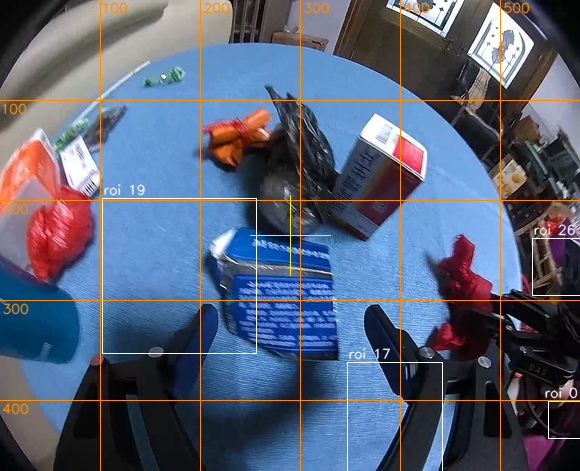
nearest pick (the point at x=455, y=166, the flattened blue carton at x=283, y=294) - the flattened blue carton at x=283, y=294
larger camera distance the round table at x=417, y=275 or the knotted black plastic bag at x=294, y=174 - the round table
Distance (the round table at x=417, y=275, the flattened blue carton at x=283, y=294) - 4.8 in
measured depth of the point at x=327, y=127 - 9.2 in
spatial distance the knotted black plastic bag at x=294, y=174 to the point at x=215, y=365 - 4.8 in
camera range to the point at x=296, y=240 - 5.7 in
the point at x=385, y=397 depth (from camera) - 4.8 in
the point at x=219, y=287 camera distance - 5.5 in
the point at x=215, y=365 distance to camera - 4.6 in
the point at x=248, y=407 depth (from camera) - 4.3 in
